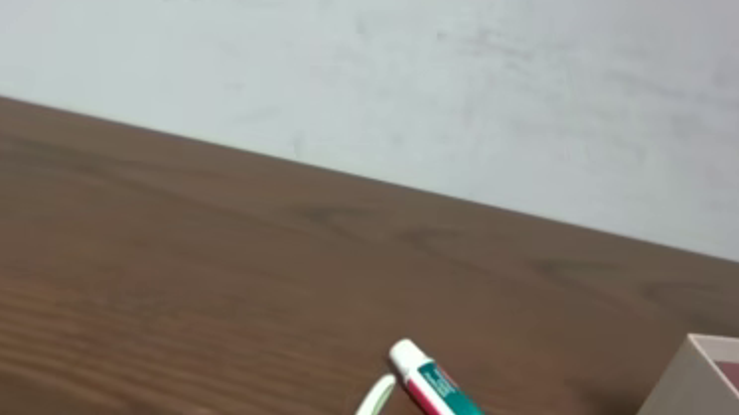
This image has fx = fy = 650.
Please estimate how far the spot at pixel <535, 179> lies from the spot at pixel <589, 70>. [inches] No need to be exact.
Straight line: 4 in.
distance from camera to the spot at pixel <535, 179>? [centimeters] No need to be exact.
Its depth is about 63 cm.
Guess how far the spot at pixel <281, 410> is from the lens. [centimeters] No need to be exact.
33 cm from the camera.
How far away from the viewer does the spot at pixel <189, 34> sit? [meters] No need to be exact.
0.58 m or so.
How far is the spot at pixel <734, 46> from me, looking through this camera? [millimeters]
I'd estimate 571 mm.
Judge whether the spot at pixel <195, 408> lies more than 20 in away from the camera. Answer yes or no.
No
